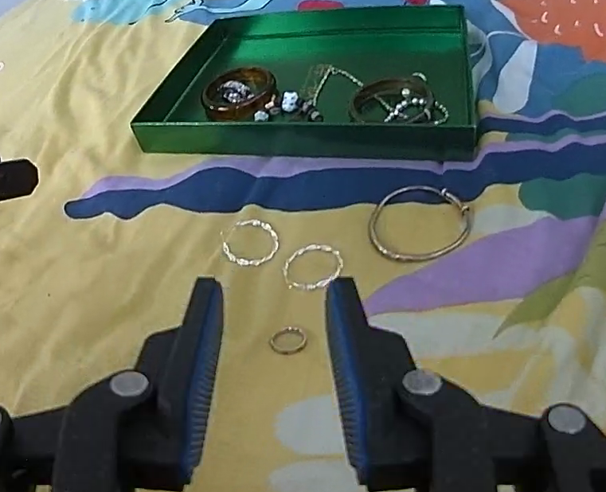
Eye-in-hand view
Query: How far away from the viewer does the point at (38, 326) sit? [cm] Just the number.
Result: 32.8
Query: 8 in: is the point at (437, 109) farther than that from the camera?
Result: yes
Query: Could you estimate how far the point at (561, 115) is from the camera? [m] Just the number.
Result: 0.343
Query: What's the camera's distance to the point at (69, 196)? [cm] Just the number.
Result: 42.6
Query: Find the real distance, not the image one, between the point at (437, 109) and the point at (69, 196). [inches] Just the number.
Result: 13.7
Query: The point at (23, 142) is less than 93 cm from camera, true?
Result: yes
